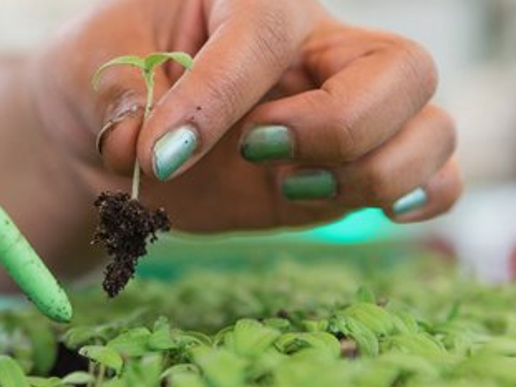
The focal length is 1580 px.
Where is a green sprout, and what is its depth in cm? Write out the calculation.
Location: (148, 77)
Edge pixels: (130, 196), (150, 53)
Apparent size = √((150 - 130)² + (196 - 53)²) = 144 px
Real size ≈ 3.6 cm
Distance from the camera = focal length · real size / apparent size = 1580 · 3.6 / 144 = 39.5 cm
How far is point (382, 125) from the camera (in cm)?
42.4
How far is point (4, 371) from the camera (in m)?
0.375
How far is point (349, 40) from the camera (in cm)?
44.4
